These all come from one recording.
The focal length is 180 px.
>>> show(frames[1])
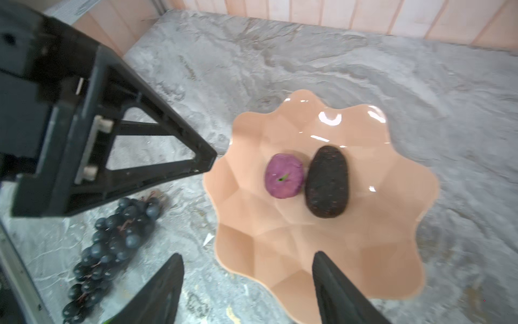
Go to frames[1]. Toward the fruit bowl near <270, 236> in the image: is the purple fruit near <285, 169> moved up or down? down
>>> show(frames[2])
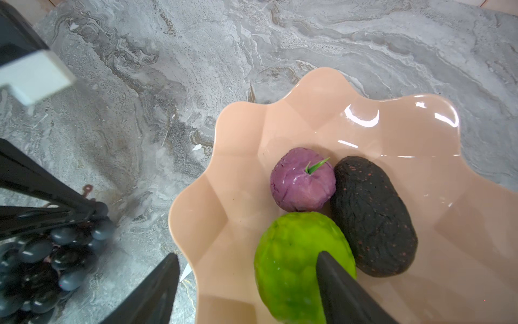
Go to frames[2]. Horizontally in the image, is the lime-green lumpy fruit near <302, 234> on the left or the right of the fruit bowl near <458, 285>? left
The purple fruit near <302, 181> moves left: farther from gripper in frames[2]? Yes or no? no
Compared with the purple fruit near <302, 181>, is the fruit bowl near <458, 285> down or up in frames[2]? down
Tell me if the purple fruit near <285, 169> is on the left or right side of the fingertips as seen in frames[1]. right
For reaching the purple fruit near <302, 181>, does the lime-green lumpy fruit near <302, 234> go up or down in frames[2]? up
